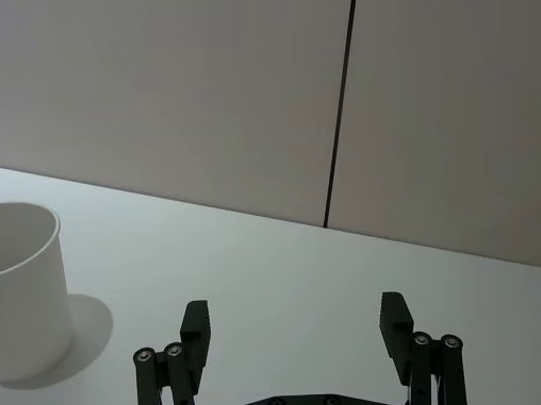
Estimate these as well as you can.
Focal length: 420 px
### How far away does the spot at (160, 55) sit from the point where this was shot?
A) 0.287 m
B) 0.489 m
B)

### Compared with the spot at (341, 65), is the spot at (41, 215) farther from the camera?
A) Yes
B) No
B)

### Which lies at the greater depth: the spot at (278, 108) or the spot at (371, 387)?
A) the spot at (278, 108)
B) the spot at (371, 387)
A)

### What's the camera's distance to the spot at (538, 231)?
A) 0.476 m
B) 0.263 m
A)

